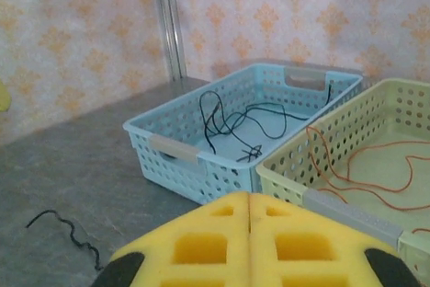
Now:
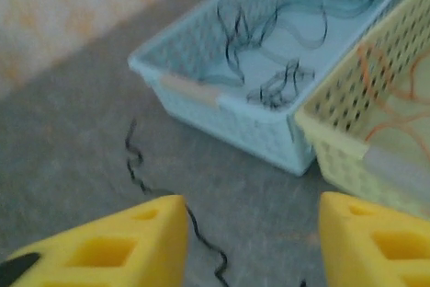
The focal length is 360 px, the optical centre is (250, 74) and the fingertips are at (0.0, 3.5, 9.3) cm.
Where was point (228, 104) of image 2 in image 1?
[205, 156]
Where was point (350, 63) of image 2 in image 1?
[300, 141]
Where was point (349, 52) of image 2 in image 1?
[300, 132]
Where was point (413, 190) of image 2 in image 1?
[335, 213]
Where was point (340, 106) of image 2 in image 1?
[291, 173]
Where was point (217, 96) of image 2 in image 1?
[197, 152]
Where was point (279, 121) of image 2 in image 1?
[244, 169]
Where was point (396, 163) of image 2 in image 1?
[325, 196]
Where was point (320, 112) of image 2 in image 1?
[274, 171]
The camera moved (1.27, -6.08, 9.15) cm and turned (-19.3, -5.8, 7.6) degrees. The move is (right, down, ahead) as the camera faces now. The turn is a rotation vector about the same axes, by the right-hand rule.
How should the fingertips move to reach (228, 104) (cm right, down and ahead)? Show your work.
In image 1: (205, 156)
Lens distortion: small
Corrected for the turn = (205, 156) rotated by (19.3, 5.8, -7.6) degrees = (245, 36)
Disparity in y = 36 - 104 = -68 px
Pixels from centre = 36 - 74 = -38 px
Depth = (focal length * move down - pixels from centre * move ahead) / disparity = (360 * (-6.08) - (-38) * 9.15) / (-68) = (-2188.8 - (-347.7)) / (-68) = -1841.1 / (-68) = 27.1 cm
Right of the camera = (x - centre x) * depth / focal length = (228 - 250) * 27.1 / 360 = -1.7 cm
Down from the camera = (y - centre y) * depth / focal length = (104 - 74) * 27.1 / 360 = 2.3 cm
From the fingertips = (right, down, depth) - fingertips = (-1.7, 2.3, 27.1) - (0.0, 3.5, 9.3) = (-1.7, -1.2, 17.8) cm
If I closed now, would that point be between the fingertips? no
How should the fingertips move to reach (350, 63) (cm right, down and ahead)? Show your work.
In image 1: (300, 141)
Lens distortion: small
Corrected for the turn = (300, 141) rotated by (19.3, 5.8, -7.6) degrees = (338, 9)
Disparity in y = 9 - 63 = -54 px
Pixels from centre = 9 - 74 = -65 px
Depth = (focal length * move down - pixels from centre * move ahead) / disparity = (360 * (-6.08) - (-65) * 9.15) / (-54) = (-2188.8 - (-594.75)) / (-54) = -1594.05 / (-54) = 29.5 cm
Right of the camera = (x - centre x) * depth / focal length = (350 - 250) * 29.5 / 360 = 8.2 cm
Down from the camera = (y - centre y) * depth / focal length = (63 - 74) * 29.5 / 360 = -0.9 cm
From the fingertips = (right, down, depth) - fingertips = (8.2, -0.9, 29.5) - (0.0, 3.5, 9.3) = (8.2, -4.4, 20.2) cm
If I closed now, would that point be between the fingertips? no
